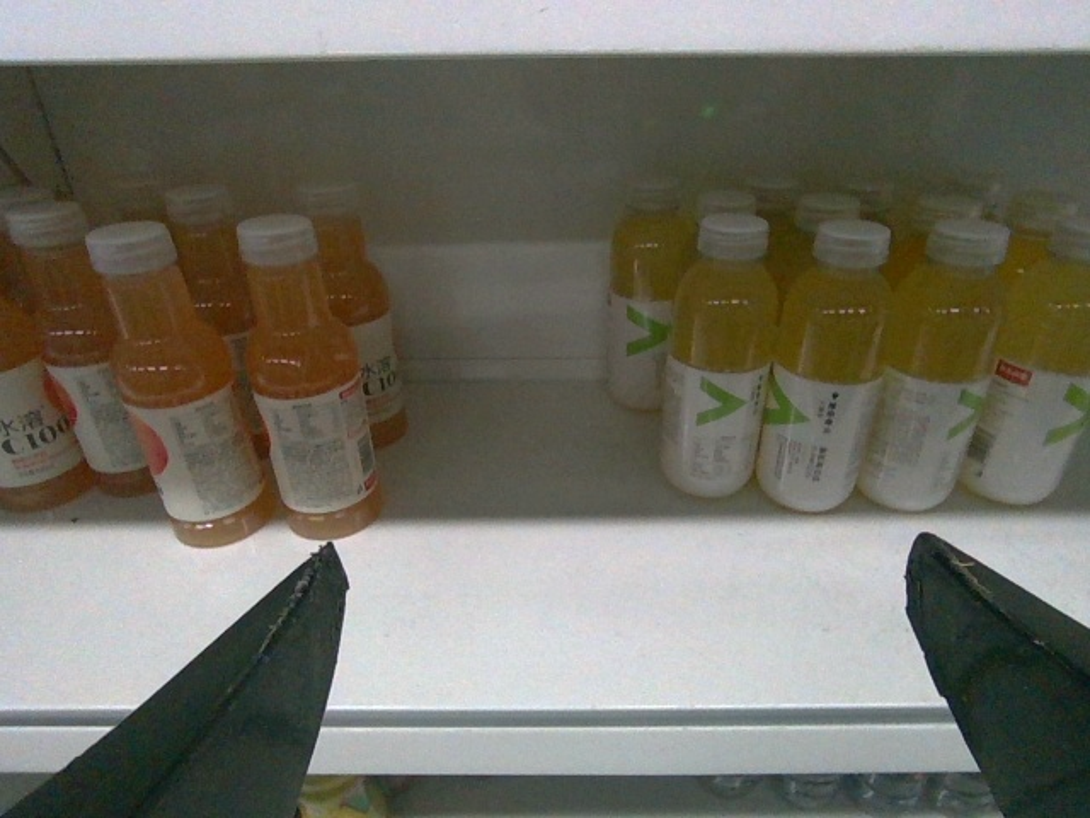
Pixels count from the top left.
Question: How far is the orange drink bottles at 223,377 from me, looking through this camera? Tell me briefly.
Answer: Around 39.6 centimeters.

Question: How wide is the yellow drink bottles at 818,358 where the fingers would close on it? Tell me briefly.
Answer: Somewhere near 6.2 centimeters.

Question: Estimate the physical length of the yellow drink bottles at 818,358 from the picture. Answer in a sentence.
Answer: It's about 18.2 centimeters long.

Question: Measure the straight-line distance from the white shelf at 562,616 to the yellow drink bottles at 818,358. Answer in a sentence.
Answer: That's roughly 20.7 centimeters.

